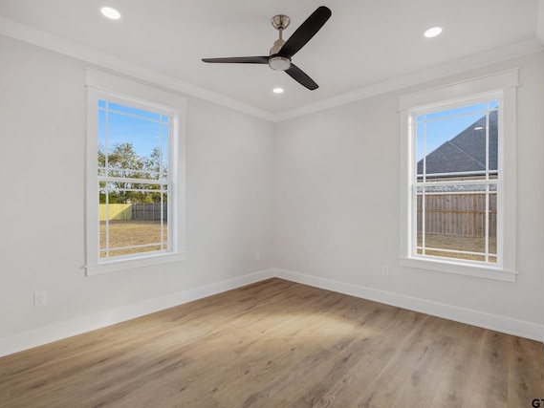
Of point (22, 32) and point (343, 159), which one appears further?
point (343, 159)

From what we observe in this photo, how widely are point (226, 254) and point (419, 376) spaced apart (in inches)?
111

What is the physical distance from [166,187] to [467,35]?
3598 millimetres

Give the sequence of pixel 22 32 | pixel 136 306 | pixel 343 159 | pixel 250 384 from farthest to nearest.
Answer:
1. pixel 343 159
2. pixel 136 306
3. pixel 22 32
4. pixel 250 384

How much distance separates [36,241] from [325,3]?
3203 mm

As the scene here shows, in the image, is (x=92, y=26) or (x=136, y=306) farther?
(x=136, y=306)

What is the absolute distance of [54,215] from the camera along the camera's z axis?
8.81 feet

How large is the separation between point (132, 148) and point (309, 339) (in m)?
2.88

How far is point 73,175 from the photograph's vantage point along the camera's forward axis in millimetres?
2797

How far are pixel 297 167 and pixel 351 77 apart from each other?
161 centimetres

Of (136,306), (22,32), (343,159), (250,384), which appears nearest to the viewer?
(250,384)

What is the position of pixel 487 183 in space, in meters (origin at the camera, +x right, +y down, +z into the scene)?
(2.30, -0.22, 3.01)

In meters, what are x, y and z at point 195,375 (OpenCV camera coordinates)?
(-0.59, 1.31, 2.16)

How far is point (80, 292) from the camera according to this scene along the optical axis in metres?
2.83

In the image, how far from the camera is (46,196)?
2637mm

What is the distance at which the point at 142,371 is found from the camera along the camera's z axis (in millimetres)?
2206

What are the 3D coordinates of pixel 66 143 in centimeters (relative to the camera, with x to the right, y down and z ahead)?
(-200, -59, 275)

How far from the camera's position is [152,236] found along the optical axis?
353 cm

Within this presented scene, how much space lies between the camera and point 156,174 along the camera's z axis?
356cm

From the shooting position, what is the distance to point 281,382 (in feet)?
6.78

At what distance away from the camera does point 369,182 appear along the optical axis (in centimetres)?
381

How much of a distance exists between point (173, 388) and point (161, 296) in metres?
1.61

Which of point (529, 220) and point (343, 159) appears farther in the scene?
point (343, 159)
